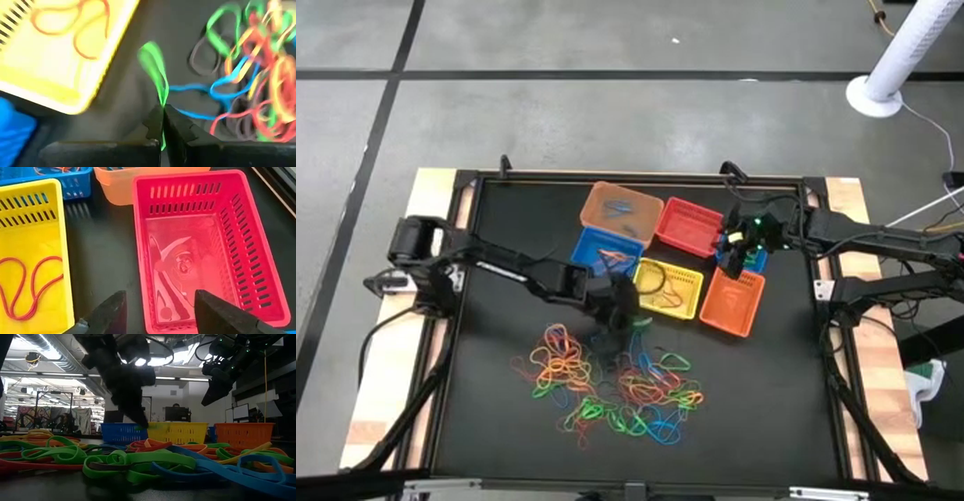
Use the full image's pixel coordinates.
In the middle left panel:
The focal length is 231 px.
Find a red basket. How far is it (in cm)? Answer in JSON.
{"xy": [200, 249], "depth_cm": 25.8}
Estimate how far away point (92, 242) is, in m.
0.264
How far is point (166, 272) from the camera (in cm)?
24.9
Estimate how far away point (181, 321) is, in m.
0.227
